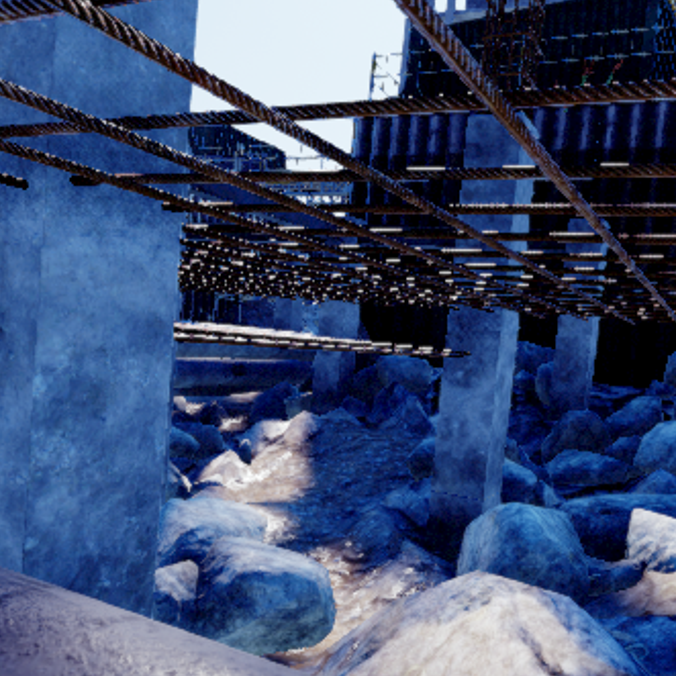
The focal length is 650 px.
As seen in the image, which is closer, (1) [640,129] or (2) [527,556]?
(2) [527,556]

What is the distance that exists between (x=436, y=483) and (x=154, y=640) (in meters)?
6.36

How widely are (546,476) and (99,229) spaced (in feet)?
24.5

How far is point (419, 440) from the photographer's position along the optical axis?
10812 mm

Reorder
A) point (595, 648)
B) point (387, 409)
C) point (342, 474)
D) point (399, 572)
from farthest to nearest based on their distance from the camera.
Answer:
point (387, 409), point (342, 474), point (399, 572), point (595, 648)

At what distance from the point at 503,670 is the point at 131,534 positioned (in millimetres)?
1736

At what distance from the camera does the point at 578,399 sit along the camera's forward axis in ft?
35.7

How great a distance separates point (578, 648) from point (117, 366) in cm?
235

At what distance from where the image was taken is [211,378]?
14.2m

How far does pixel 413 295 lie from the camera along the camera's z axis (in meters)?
6.25

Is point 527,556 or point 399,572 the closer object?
point 527,556

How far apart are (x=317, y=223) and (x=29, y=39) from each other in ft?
34.8

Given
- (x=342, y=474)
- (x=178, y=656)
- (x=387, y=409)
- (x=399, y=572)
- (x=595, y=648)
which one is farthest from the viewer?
(x=387, y=409)

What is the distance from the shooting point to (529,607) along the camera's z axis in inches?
121

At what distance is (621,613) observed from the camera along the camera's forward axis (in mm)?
4004

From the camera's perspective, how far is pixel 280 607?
14.7 ft

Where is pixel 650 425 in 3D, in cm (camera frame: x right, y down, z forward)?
(495, 139, 966)

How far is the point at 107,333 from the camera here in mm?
2634

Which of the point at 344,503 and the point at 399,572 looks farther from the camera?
the point at 344,503

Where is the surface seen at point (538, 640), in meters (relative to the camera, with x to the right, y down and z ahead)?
(0.94, 1.42, 2.87)

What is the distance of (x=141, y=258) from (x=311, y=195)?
891 inches

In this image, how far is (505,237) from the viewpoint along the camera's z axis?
250 centimetres

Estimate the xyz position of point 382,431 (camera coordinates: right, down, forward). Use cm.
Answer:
(84, 167, 1137)
